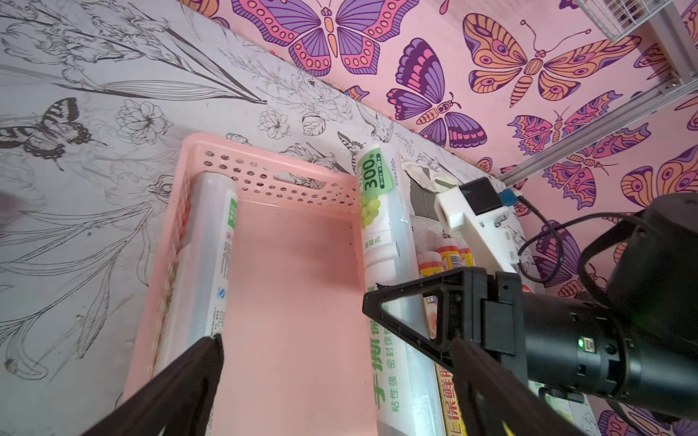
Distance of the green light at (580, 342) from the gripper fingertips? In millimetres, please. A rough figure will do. 159
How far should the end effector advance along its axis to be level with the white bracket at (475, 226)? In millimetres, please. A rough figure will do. 95
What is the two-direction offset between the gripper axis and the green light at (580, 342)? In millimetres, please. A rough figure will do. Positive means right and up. 148, -45
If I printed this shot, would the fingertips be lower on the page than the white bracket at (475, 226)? yes
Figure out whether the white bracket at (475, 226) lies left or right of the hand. right
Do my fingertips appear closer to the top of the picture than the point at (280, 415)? yes
